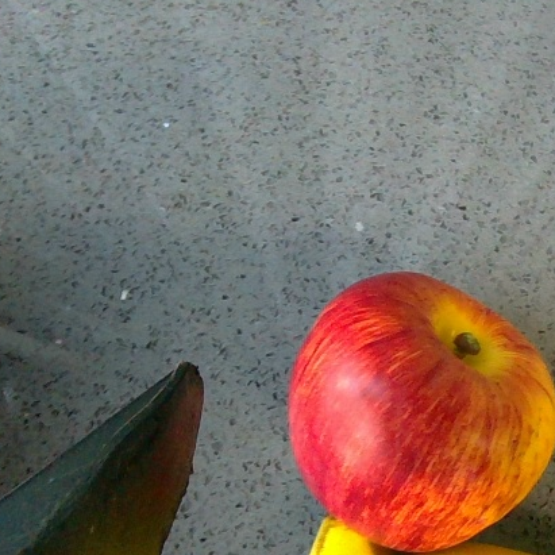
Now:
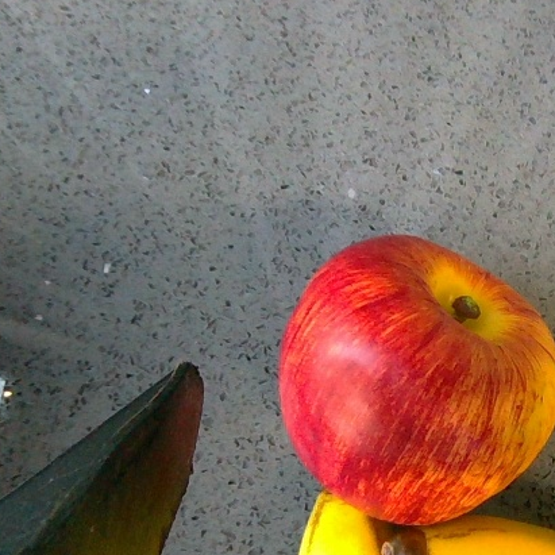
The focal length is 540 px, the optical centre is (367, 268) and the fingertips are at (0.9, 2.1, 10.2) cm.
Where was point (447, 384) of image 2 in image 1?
[448, 419]
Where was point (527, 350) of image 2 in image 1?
[524, 386]
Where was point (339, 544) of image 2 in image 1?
out of view
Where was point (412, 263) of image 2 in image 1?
[416, 302]
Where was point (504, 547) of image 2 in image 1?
out of view
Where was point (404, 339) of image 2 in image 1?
[408, 375]
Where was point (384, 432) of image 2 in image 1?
[388, 463]
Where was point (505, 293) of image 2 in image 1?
[505, 330]
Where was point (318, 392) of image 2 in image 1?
[325, 423]
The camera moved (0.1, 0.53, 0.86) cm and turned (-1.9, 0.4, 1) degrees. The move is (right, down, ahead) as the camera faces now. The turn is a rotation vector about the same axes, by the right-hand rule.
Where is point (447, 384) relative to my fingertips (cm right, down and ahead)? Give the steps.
In image 1: (448, 419)
Lens distortion: small
Corrected for the turn = (448, 419) rotated by (1.9, -0.4, -1) degrees = (446, 398)
Disparity in y = 398 − 384 = 14 px
Pixels from centre = 398 − 268 = 130 px
Depth = (focal length × move down − pixels from centre × move ahead) / disparity = (540 × 0.53 − 130 × 0.86) / 14 = (286.2 − 111.8) / 14 = 174.4 / 14 = 12.5 cm
Right of the camera = (x − centre x) × depth / focal length = (447 − 367) × 12.5 / 540 = 1.9 cm
Down from the camera = (y − centre y) × depth / focal length = (384 − 268) × 12.5 / 540 = 2.7 cm
From the fingertips = (right, down, depth) − fingertips = (1.9, 2.7, 12.5) − (0.9, 2.1, 10.2) = (1.0, 0.6, 2.3) cm
If I closed now, would that point be between the fingertips? no
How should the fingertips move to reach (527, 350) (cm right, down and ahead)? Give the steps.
In image 1: (524, 386)
Lens distortion: small, but the shift is too small to rely on once the turn is undone
Depth by eye ≈ 13.0 cm
Right of the camera = (x − centre x) × depth / focal length = (527 − 367) × 13.0 / 540 = 3.9 cm
Down from the camera = (y − centre y) × depth / focal length = (350 − 268) × 13.0 / 540 = 2.0 cm
From the fingertips = (right, down, depth) − fingertips = (3.9, 2.0, 13.0) − (0.9, 2.1, 10.2) = (3.0, -0.1, 2.8) cm
If I closed now, would that point be between the fingertips? no
